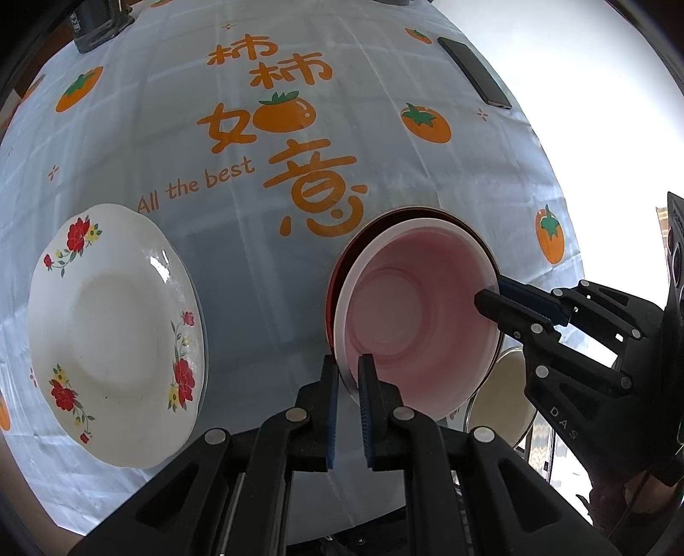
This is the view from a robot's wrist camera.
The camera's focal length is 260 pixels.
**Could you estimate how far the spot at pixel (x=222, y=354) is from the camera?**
about 168 mm

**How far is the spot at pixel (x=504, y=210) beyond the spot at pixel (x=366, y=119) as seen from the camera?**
about 39 mm

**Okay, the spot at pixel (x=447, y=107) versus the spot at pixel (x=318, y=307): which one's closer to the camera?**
the spot at pixel (x=318, y=307)

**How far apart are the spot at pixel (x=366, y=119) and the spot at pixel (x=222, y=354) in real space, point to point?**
about 239 mm

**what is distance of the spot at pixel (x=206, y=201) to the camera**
about 170 mm

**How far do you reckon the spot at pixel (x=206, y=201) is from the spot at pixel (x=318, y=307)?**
about 119 mm

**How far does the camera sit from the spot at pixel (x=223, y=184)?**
about 174 mm

